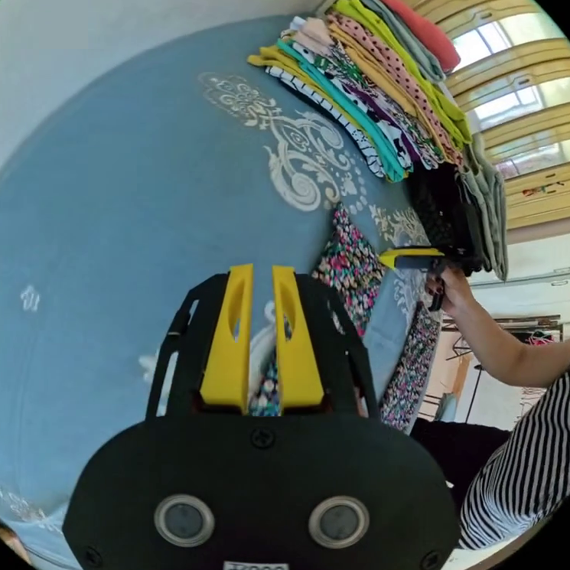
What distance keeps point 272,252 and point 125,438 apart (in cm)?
28.3

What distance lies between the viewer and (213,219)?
0.26m

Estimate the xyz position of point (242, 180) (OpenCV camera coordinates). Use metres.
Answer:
(-0.059, -0.149, 0.282)

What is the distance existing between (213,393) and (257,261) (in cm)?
23.7

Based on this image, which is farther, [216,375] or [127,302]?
[127,302]

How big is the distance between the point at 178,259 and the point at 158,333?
0.290 feet

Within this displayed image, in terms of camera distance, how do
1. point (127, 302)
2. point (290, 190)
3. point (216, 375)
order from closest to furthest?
point (216, 375) → point (127, 302) → point (290, 190)

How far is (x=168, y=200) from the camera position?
0.735 ft

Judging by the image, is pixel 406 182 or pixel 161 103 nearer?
pixel 161 103

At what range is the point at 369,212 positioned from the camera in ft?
1.48

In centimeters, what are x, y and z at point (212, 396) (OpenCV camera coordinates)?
(-2.3, 3.7, 6.3)

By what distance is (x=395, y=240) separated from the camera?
505 millimetres

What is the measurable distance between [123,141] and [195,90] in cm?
15.4

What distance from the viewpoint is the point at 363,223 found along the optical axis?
0.43m

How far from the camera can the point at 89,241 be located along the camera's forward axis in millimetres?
172

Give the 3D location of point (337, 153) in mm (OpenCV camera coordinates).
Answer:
(118, -283, 411)

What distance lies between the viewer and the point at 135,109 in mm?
189

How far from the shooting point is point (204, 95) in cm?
24.7

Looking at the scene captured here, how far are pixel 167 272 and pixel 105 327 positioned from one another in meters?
0.10

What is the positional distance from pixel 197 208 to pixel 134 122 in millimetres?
159

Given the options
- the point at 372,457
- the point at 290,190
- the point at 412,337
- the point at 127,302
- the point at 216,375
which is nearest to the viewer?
the point at 372,457

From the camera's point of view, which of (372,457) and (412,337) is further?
(412,337)

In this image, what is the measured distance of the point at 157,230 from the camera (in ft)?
0.71
